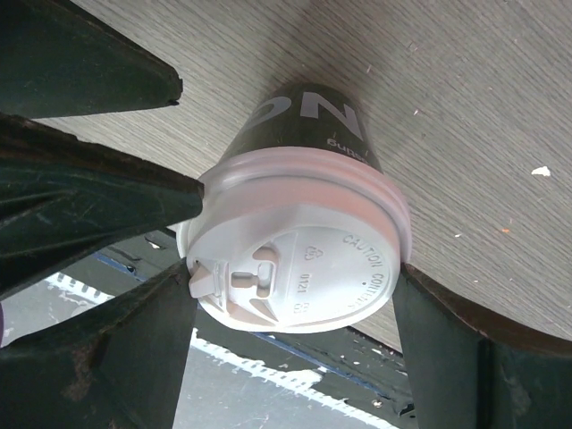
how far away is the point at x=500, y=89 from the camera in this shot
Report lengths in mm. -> 188
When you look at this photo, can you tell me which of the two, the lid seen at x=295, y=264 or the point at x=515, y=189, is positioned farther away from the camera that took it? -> point at x=515, y=189
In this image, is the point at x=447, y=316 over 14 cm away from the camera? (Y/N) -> N
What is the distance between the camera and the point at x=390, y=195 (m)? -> 0.124
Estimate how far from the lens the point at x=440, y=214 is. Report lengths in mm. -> 243
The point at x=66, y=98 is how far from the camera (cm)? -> 13.0
